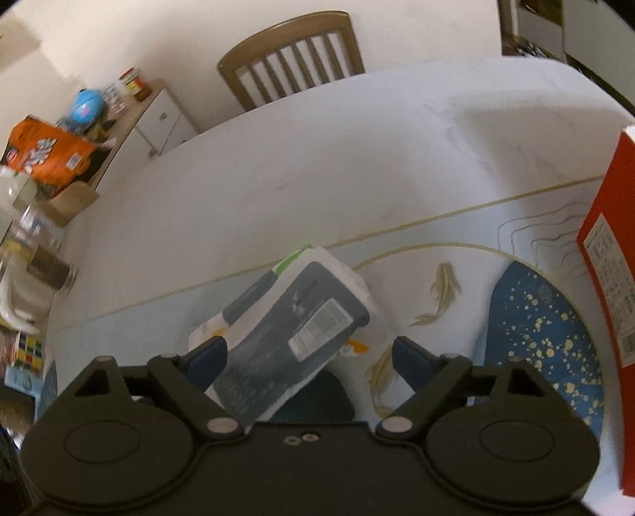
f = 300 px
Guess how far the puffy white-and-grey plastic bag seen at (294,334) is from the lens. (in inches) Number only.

6.1

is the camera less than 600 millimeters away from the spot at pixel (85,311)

Yep

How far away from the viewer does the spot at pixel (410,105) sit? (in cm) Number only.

29.8

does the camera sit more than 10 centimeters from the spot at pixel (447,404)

Nope

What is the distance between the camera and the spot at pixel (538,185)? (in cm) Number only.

19.5

